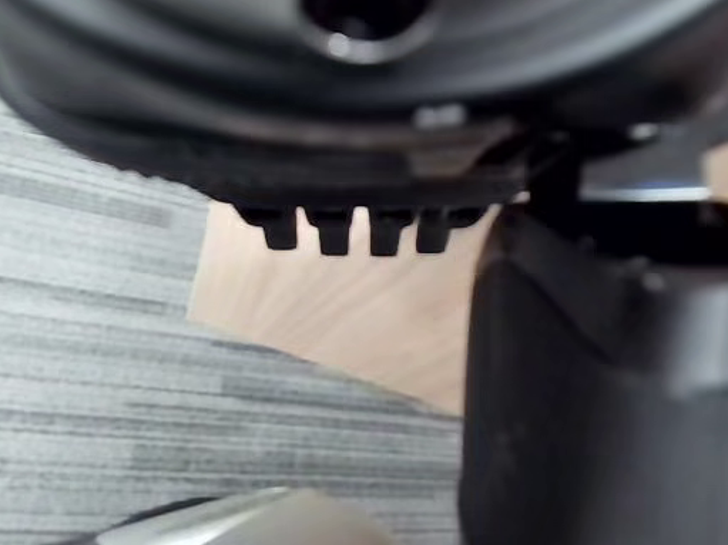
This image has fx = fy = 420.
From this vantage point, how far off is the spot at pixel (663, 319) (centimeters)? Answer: 4.1 cm
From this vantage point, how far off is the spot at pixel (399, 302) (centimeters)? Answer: 33.1 cm
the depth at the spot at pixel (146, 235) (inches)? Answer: 21.7 in
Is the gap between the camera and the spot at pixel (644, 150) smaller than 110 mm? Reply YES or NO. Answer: YES
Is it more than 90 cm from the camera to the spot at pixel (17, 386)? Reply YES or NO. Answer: NO
